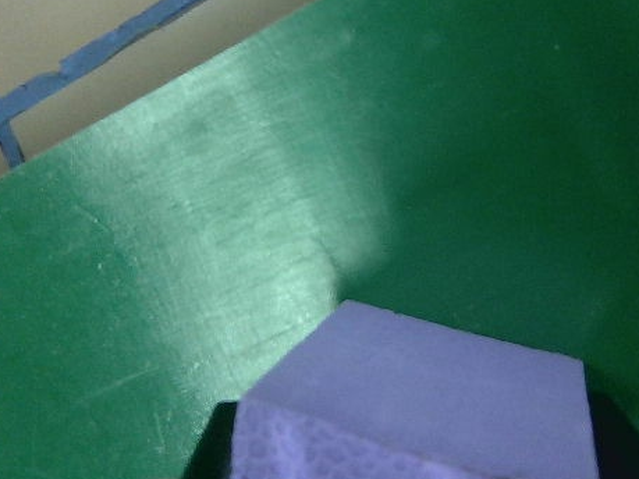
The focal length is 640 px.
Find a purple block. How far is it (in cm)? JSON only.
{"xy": [391, 418], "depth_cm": 11.9}
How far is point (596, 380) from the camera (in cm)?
14.9
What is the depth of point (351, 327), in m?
0.151
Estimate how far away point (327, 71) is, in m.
0.154
